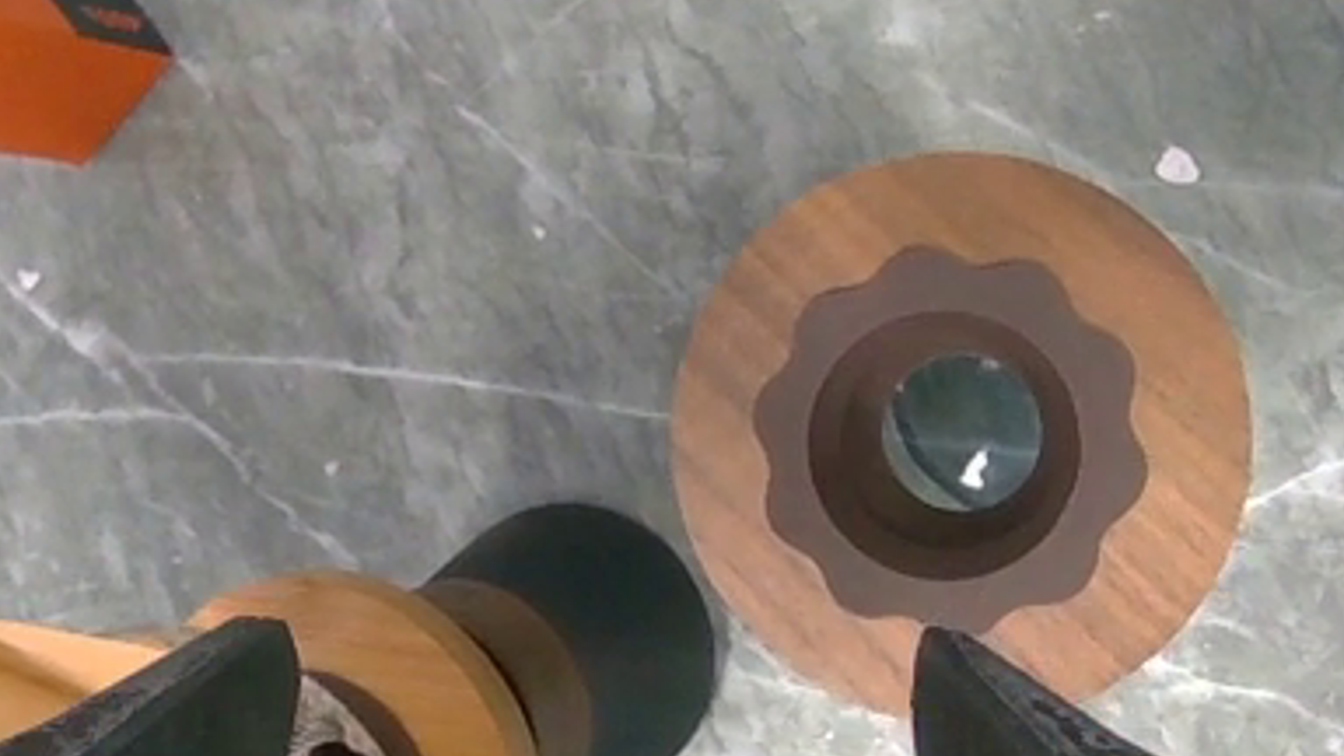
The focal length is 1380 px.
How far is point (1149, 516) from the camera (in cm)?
22.6
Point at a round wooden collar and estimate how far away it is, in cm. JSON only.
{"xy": [911, 260], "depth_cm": 23.4}
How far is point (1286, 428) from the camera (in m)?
0.348
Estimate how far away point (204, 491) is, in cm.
47.6
